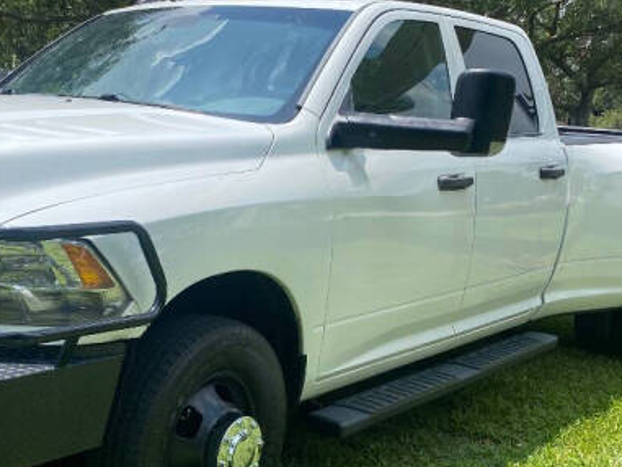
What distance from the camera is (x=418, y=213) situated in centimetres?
411

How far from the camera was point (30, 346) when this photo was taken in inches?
104

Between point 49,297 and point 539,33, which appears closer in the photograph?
point 49,297

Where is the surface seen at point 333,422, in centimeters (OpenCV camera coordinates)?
(8, 67, 367)

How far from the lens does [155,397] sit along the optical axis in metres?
2.93

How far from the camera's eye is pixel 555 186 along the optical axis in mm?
5274

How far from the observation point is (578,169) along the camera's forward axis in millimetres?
5544

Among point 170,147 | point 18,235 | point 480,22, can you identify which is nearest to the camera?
point 18,235

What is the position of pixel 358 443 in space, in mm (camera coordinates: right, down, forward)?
(208, 934, 4578)

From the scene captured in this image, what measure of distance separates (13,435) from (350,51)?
2063mm

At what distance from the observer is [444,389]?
170 inches

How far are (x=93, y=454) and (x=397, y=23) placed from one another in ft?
7.43

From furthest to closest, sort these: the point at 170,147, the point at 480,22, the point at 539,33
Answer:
the point at 539,33, the point at 480,22, the point at 170,147

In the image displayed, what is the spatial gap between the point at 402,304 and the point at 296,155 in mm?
891

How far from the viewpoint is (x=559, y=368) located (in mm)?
6404

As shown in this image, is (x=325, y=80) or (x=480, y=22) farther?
(x=480, y=22)

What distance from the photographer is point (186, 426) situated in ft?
10.5

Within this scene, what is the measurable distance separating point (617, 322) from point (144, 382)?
14.2 feet

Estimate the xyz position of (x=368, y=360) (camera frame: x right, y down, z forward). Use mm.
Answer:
(220, 496, 4049)

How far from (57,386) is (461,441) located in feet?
8.37

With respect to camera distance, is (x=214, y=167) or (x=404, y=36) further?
(x=404, y=36)

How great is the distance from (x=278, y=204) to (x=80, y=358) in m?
0.95

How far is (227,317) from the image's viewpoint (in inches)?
139
